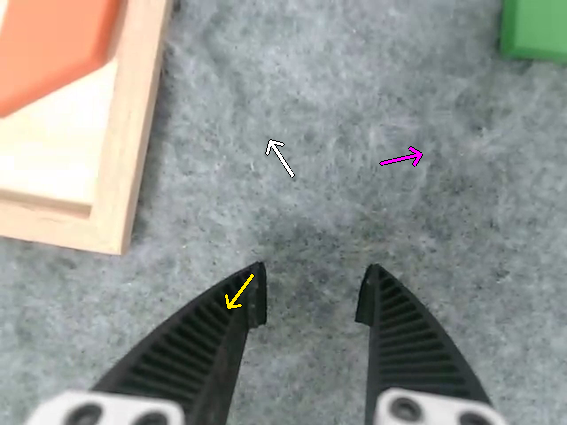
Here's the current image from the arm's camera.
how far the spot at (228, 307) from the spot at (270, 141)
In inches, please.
2.3
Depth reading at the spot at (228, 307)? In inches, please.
4.3
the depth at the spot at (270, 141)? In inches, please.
5.4
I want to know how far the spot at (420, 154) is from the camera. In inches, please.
5.5
